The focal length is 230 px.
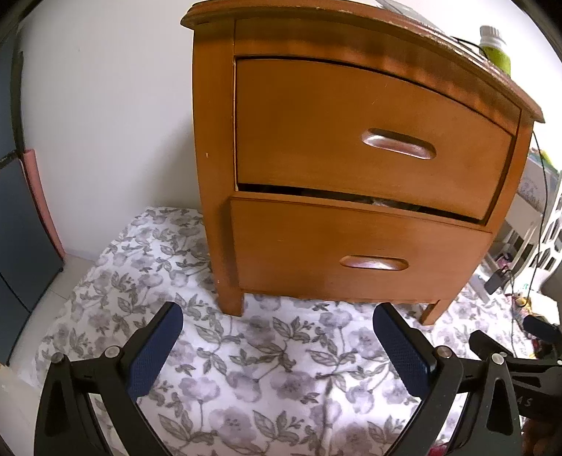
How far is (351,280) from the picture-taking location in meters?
0.304

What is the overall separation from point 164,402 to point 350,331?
0.372 metres

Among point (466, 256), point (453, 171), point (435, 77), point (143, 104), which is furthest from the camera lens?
point (143, 104)

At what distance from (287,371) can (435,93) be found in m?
0.456

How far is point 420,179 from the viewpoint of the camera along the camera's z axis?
239mm

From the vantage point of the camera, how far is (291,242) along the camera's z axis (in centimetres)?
27.3

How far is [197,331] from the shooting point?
37.4cm

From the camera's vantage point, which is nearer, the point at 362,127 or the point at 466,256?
the point at 362,127

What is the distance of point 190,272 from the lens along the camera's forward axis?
19.65 inches

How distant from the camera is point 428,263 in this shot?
272 mm

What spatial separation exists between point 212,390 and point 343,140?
409 mm

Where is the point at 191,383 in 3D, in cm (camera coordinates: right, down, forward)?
(-15.0, 26.1, 28.9)

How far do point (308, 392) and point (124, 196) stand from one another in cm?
91.7

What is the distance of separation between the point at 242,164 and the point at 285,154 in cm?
5.1

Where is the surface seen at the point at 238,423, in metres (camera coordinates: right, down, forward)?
(-0.063, 0.300, 0.244)

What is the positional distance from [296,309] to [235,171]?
307 millimetres

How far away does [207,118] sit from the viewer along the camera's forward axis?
8.56 inches

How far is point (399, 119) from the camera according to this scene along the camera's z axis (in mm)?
203

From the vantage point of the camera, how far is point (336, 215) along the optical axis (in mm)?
246

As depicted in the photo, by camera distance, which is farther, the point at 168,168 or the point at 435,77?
the point at 168,168

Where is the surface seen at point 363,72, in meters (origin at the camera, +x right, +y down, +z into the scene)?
(0.085, -0.161, 0.180)

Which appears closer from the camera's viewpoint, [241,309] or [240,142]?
[240,142]

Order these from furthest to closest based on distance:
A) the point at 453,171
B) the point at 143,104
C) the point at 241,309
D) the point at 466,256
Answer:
the point at 143,104, the point at 241,309, the point at 466,256, the point at 453,171
